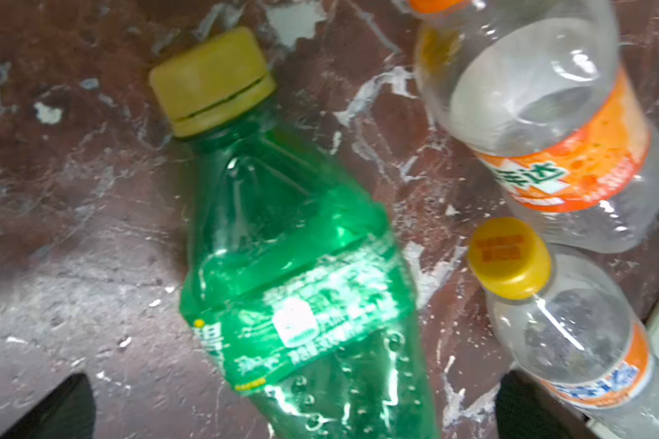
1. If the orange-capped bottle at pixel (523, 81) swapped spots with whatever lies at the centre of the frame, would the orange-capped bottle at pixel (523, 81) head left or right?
Left
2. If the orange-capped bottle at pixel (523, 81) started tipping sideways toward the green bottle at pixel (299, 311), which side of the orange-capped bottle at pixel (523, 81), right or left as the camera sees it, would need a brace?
Left
